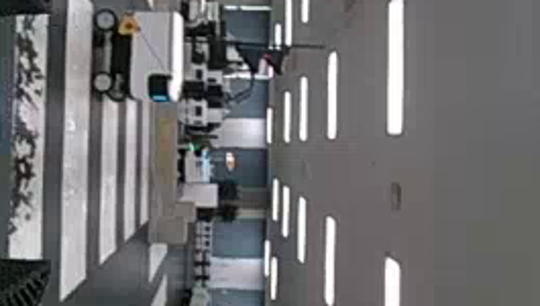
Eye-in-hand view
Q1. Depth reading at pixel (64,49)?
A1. 9.3 ft.

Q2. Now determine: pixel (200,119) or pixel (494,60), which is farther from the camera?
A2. Pixel (200,119).

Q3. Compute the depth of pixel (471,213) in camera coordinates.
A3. 9.8 ft.

